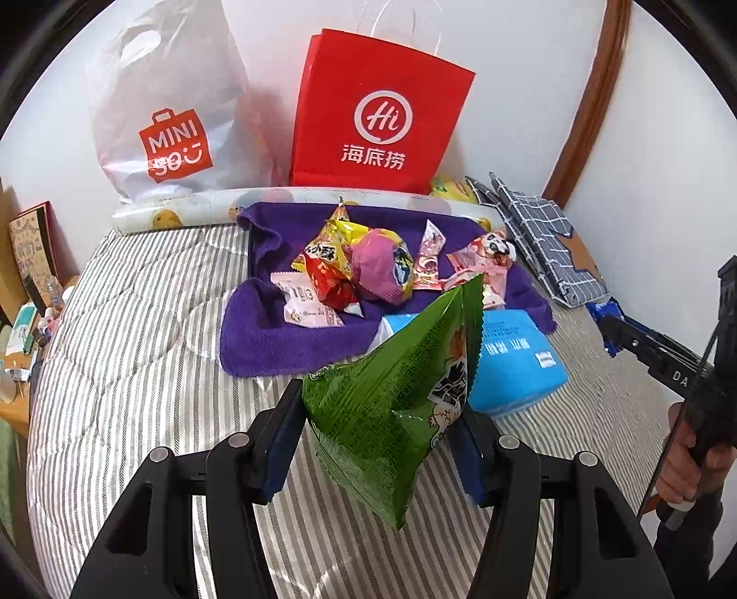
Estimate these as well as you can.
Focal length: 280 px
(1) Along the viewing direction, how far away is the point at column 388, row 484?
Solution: ~3.2 inches
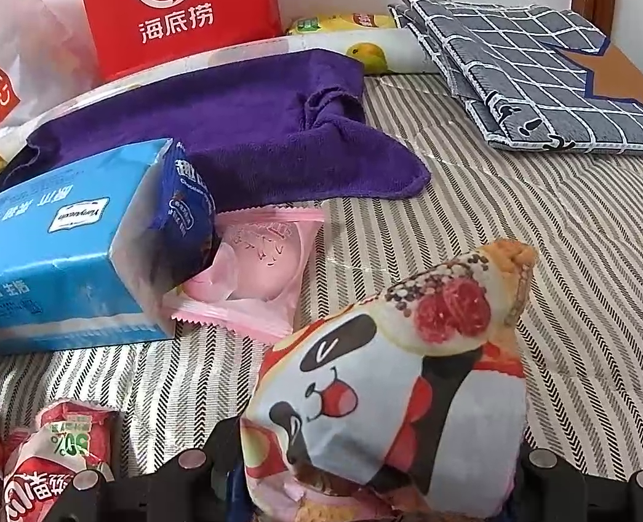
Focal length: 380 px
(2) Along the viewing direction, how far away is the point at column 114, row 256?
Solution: ~4.5 inches
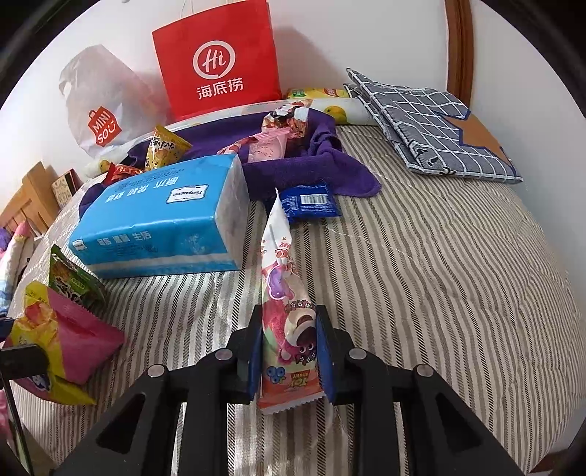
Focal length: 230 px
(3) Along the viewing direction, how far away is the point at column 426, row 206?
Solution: ~7.5 inches
